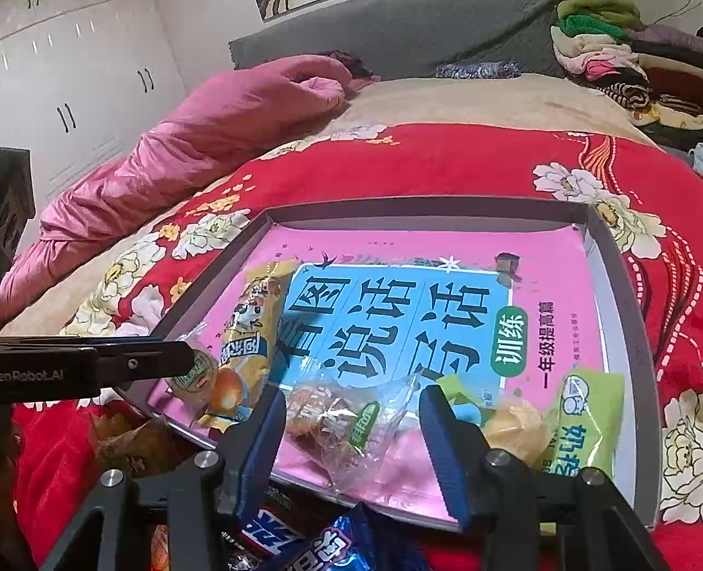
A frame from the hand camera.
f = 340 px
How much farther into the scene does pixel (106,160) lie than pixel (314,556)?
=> about 173.2 centimeters
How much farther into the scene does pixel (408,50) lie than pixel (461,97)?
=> about 72.2 centimeters
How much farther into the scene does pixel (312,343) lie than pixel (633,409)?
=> about 10.4 centimeters
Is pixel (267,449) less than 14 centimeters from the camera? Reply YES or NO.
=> YES
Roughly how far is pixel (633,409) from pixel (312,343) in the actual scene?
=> about 18.7 centimeters
